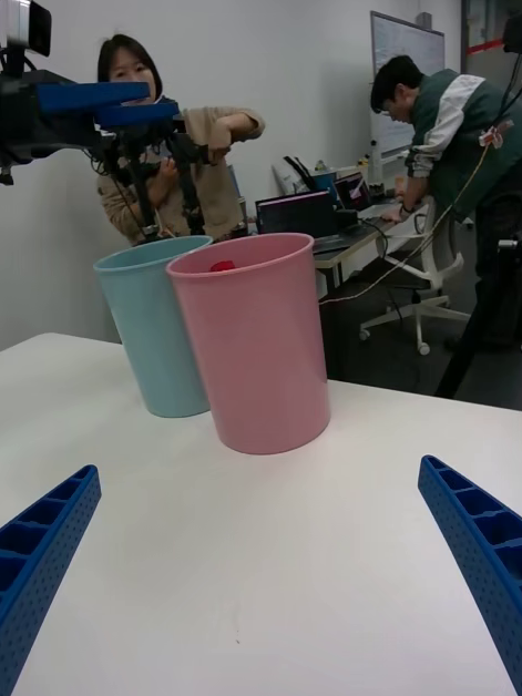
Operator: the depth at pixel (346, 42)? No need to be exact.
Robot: 10 ft
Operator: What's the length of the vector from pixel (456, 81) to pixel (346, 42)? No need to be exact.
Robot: 6 ft
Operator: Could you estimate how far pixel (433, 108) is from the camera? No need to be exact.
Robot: 6 ft
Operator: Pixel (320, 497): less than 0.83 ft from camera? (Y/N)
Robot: N
